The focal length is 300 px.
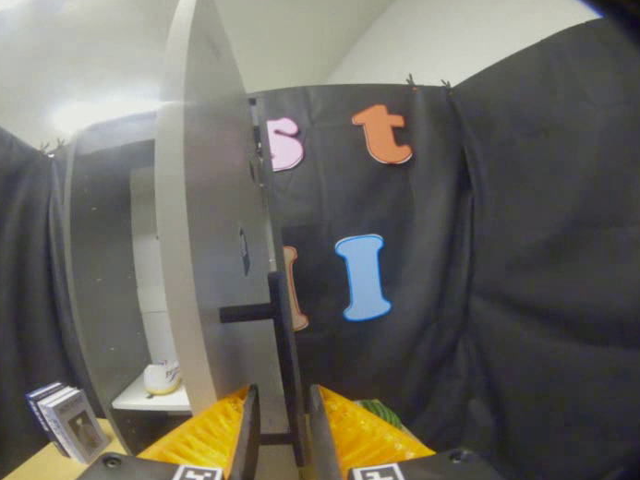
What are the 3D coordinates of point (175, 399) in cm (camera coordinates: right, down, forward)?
(-26.4, 33.4, 43.8)

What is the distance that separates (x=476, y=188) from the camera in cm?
94.4

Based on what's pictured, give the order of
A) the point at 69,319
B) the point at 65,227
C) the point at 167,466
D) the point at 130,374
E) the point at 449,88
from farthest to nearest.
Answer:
1. the point at 449,88
2. the point at 69,319
3. the point at 130,374
4. the point at 65,227
5. the point at 167,466

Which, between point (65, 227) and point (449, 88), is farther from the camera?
point (449, 88)

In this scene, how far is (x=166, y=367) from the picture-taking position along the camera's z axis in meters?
0.479

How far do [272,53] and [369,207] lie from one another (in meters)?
1.645

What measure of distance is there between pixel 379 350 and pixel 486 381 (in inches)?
16.78

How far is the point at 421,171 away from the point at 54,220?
134.0 cm

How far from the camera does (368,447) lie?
7.9 centimetres

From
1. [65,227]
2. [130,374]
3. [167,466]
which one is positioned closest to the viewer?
[167,466]

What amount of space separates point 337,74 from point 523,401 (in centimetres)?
244.1

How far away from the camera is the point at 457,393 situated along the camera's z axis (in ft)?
2.998

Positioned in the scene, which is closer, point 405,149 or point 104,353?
point 104,353

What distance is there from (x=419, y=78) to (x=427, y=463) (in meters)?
1.505

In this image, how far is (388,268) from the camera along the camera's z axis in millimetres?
963

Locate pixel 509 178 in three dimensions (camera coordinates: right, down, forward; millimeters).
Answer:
(593, -233, 797)

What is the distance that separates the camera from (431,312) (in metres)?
0.954

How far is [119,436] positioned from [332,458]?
590 millimetres

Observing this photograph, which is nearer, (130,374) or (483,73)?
(130,374)

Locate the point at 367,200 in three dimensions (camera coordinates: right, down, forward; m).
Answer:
(0.153, -0.147, 0.966)

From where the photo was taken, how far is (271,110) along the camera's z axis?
38.00 inches

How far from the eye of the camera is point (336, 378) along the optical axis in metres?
0.931

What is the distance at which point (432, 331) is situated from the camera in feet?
3.137
